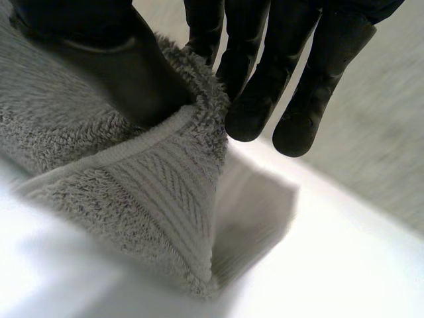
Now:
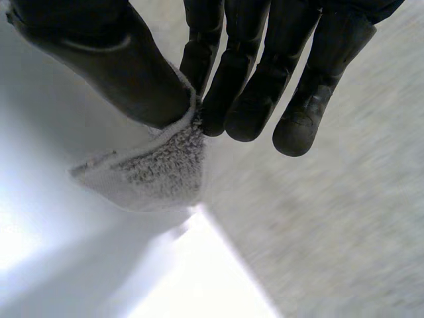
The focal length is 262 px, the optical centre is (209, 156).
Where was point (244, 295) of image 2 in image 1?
[384, 226]
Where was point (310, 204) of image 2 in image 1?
[414, 123]
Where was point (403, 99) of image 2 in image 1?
out of view
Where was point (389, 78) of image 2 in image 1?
out of view
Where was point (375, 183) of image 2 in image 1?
out of view
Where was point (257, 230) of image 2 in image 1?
[368, 167]
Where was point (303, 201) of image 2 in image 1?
[406, 123]
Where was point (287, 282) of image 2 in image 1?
[418, 204]
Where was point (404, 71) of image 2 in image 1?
out of view
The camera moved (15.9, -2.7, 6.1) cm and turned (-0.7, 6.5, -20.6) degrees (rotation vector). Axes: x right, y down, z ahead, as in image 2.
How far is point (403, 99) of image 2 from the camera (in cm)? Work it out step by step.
Same point in image 1: out of view, so can't triangulate
Depth: about 44.8 cm
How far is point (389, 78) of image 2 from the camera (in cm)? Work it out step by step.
Same point in image 1: out of view, so can't triangulate
Depth: about 45.4 cm
